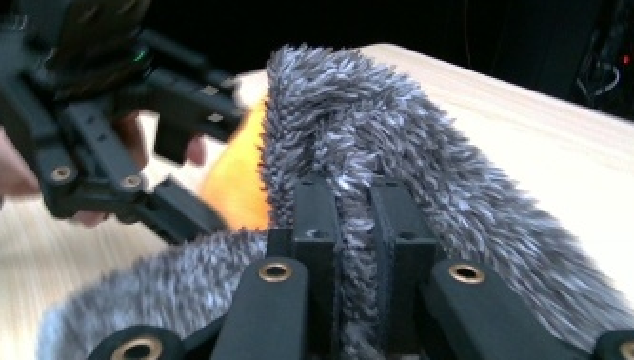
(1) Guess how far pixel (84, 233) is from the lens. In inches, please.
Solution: ~12.1 in
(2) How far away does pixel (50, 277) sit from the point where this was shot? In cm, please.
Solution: ~27.0 cm
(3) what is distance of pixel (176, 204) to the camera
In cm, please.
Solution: ~13.8 cm
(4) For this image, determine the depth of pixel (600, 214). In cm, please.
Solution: ~32.8 cm
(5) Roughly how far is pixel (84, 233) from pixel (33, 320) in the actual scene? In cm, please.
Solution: ~7.9 cm
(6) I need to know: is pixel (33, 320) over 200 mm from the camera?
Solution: Yes
